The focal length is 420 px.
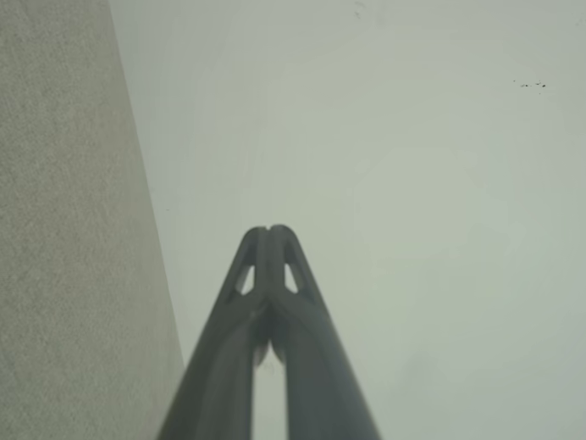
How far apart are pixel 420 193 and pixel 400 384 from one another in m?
0.506

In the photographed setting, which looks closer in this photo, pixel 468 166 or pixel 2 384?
pixel 2 384

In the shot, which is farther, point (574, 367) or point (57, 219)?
point (574, 367)

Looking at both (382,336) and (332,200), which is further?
(382,336)

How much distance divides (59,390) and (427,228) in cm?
61.3

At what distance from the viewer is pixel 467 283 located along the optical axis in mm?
798

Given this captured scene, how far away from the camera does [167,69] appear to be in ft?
1.832

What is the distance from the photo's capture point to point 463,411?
1028 mm

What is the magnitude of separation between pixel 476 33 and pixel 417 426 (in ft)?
2.909

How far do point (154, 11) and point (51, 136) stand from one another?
350 millimetres

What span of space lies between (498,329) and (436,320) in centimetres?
13.4

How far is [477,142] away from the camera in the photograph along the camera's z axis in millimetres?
636

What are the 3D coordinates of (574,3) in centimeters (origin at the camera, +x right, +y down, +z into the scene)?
(36.1, -27.8, 52.1)

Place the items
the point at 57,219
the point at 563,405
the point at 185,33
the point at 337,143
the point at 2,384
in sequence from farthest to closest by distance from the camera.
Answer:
the point at 563,405 → the point at 337,143 → the point at 185,33 → the point at 57,219 → the point at 2,384

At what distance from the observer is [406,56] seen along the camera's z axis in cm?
56.1

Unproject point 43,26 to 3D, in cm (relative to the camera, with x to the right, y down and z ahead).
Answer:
(-14.6, -11.3, 23.3)

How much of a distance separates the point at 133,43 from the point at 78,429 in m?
0.462

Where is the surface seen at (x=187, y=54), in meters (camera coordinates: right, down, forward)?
(-0.142, -0.222, 0.548)

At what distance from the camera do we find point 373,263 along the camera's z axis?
77.3cm

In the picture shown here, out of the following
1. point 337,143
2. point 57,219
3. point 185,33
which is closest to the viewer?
point 57,219

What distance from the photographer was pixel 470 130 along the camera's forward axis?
62.5 centimetres

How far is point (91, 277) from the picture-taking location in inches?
11.47

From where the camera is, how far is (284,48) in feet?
1.803
